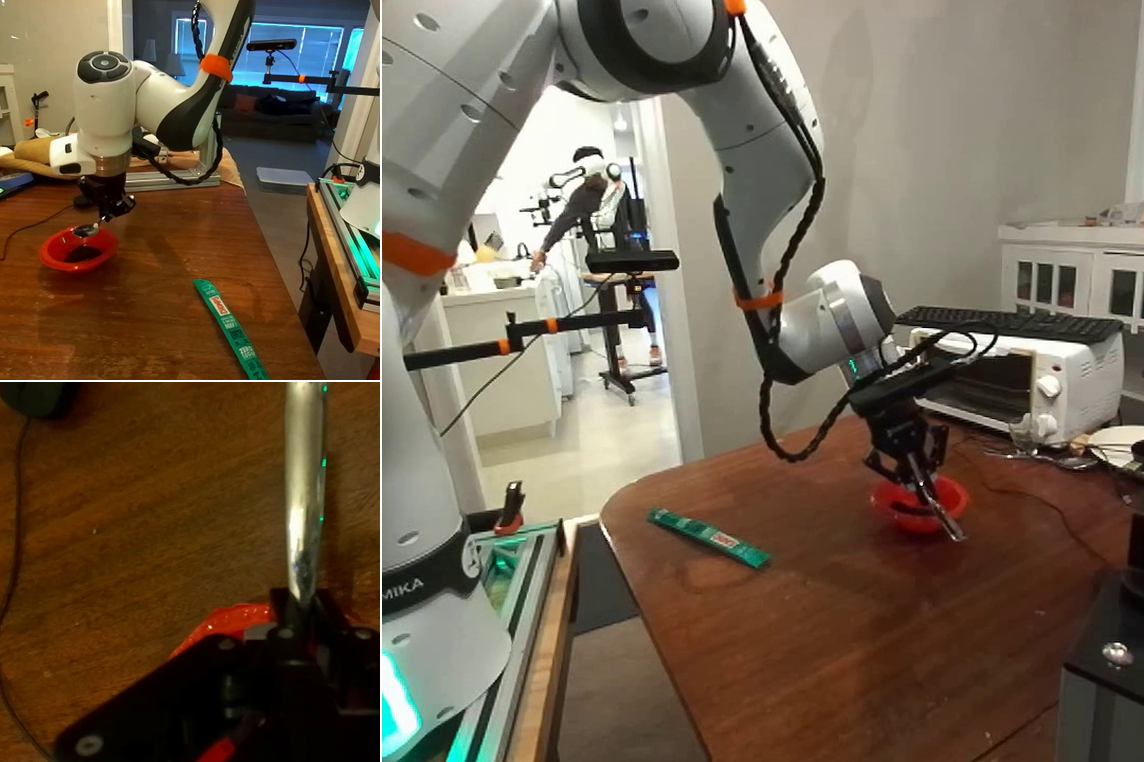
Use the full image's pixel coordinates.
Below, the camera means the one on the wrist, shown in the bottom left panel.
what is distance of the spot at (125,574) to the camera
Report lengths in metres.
0.283 metres

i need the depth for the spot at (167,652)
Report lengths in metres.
0.274 metres

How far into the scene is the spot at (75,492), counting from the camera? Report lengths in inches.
11.7 inches

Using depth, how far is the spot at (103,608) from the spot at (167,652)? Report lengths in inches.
2.1 inches

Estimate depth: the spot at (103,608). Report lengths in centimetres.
29.0 centimetres

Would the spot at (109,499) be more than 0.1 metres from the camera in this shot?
yes

